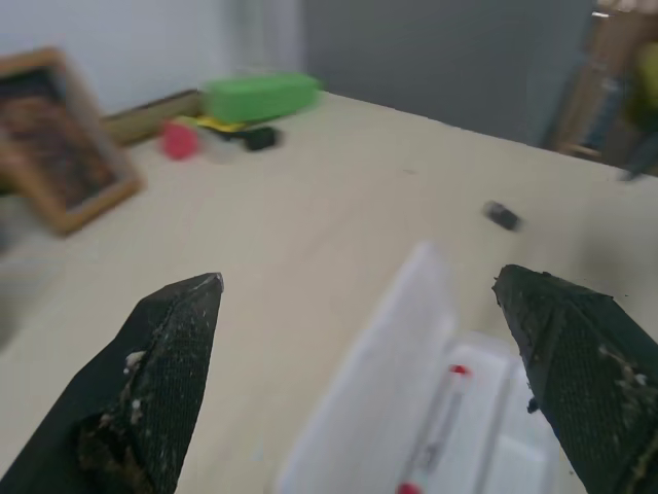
Can you tell how far pixel (432, 382) is from the camera?
a) 24 inches
b) 12 inches
c) 17 inches
d) 8 inches
Answer: b
How far away from the viewer does pixel (455, 426) sit?
a) 18 inches
b) 48 inches
c) 29 inches
d) 11 inches
Answer: d
Answer this for the image: pixel (61, 127) closer to the camera than pixel (509, 280)?
a) Yes
b) No
Answer: b
Which of pixel (178, 332) and pixel (457, 401) is at the greater distance from the camera?
a) pixel (178, 332)
b) pixel (457, 401)
Answer: b
Range to pixel (179, 434)?
a) 1 inch
b) 3 inches
Answer: b
Pixel (432, 382) and pixel (509, 280): distance?
a) 13 inches
b) 9 inches
Answer: b
What's the as-the-crow-flies distance from pixel (455, 426) to pixel (179, 434)?
a) 7 inches
b) 14 inches
c) 10 inches
d) 5 inches
Answer: c
